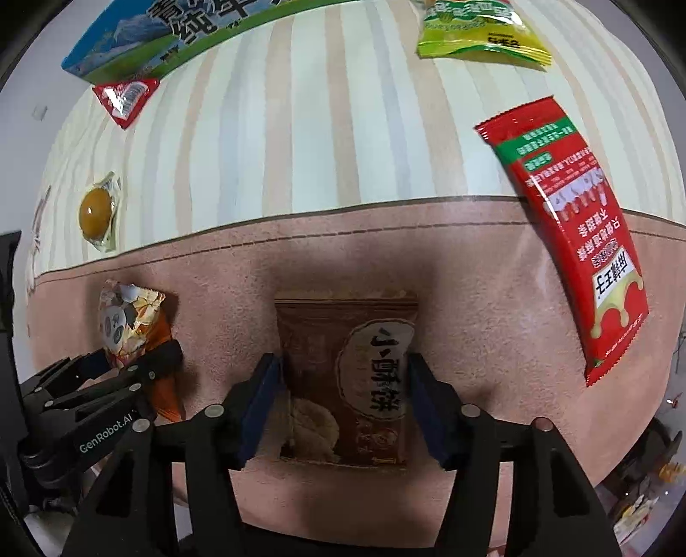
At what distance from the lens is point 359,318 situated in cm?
11.5

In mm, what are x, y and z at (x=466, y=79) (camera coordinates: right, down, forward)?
(68, -114, 96)

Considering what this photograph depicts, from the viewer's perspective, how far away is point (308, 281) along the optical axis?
5.10 inches

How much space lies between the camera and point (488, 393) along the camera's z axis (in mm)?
112

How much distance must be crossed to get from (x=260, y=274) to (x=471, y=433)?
0.394 ft

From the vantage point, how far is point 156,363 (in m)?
0.130

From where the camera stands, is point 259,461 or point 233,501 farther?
point 259,461

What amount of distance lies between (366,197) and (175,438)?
0.127 m

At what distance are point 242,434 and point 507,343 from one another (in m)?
0.121

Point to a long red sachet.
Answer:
[575, 239]

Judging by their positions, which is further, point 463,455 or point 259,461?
point 259,461

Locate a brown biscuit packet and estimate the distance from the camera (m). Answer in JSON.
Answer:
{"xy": [343, 342], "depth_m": 0.116}

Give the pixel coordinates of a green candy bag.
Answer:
(479, 38)

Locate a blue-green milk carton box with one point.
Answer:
(128, 46)

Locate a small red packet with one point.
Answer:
(124, 97)

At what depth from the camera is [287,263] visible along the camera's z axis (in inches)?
5.18

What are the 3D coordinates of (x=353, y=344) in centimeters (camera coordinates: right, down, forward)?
(0.6, 2.4, 11.5)

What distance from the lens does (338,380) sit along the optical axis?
0.383 feet

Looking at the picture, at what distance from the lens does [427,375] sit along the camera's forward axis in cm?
10.1

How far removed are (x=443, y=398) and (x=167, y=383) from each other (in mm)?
163

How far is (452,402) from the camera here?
8.3cm

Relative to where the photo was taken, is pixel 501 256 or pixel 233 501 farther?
pixel 501 256

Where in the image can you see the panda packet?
(124, 317)
